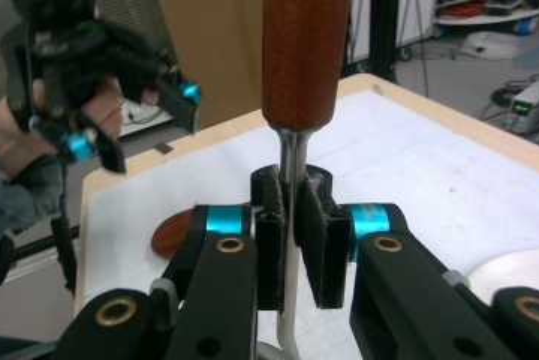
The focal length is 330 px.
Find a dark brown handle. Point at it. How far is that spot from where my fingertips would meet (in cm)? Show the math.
Where the fingertips would meet: at (280, 198), depth ≈ 11.2 cm
Dark brown handle: at (304, 23), depth ≈ 7.5 cm
Ahead = object depth - fingertip depth = 7.5 - 11.2 = -3.7 cm
Right of the fingertips ≈ 0.3 cm
Down from the fingertips ≈ -4.2 cm
Straight-line distance = √(ahead² + right² + down²) = √((-3.7)² + 0.3² + (-4.2)²) = 5.6 cm
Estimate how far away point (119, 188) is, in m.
0.495
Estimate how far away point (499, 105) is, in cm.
160.5
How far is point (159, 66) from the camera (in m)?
0.233
